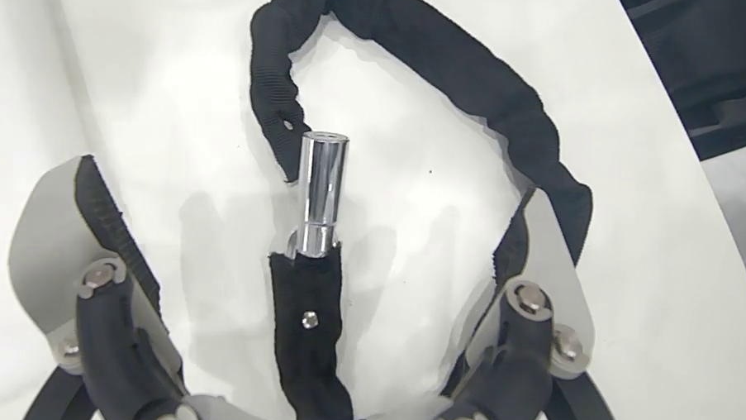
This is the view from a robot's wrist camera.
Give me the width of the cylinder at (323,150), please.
1.6 cm

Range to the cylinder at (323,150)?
14.9 cm

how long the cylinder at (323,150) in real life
4.9 cm

